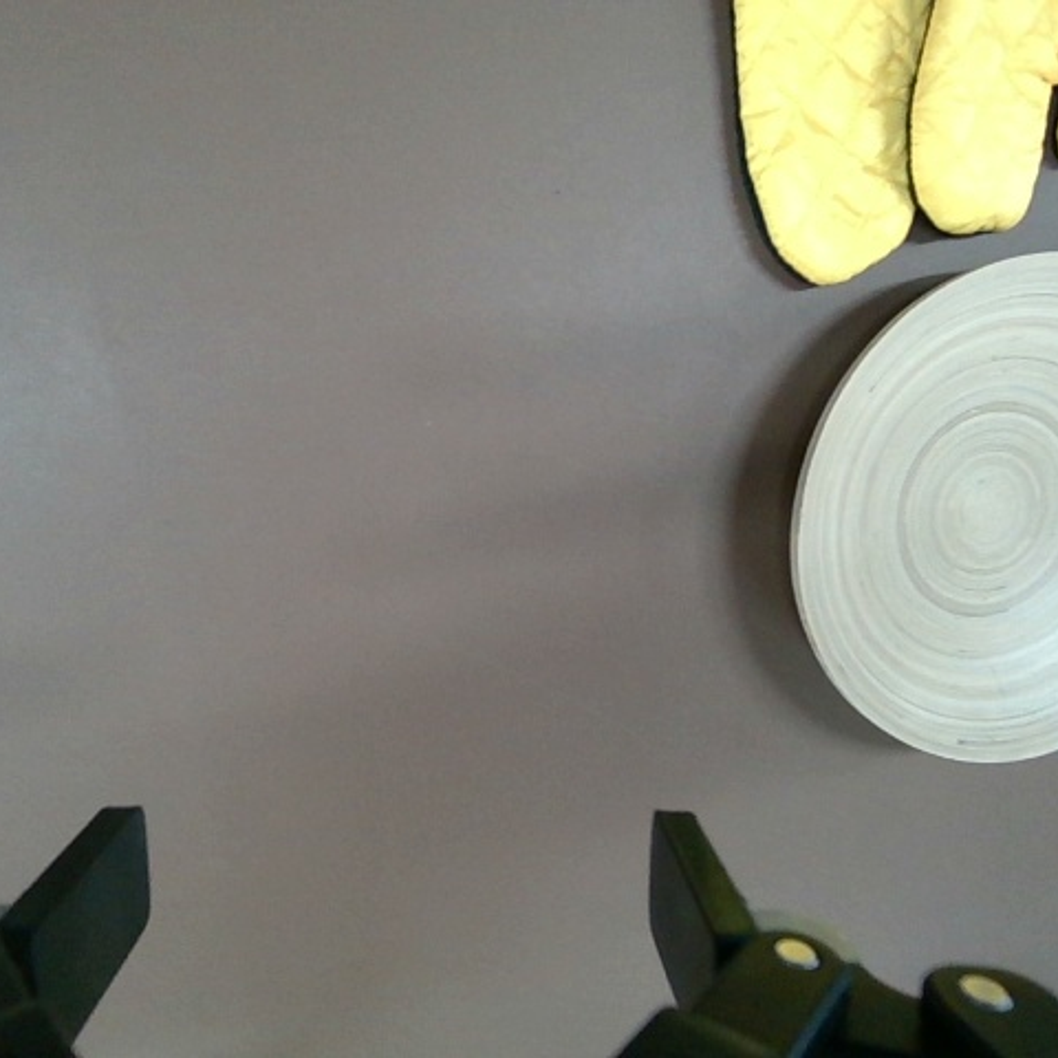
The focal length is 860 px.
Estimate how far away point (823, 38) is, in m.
0.445
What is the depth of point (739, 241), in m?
0.474
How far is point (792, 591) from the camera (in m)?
0.523
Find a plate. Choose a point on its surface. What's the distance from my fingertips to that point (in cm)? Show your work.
Where the fingertips would meet: pixel (398, 861), depth: about 16.4 cm
Plate: pixel (970, 512), depth: about 52.1 cm
Ahead = object depth - fingertip depth = 52.1 - 16.4 = 35.7 cm
Right of the fingertips: about 32.9 cm
Down from the fingertips: about -7.8 cm
Distance = sqrt(ahead^2 + right^2 + down^2) = sqrt(35.7^2 + 32.9^2 + (-7.8)^2) = 49.2 cm
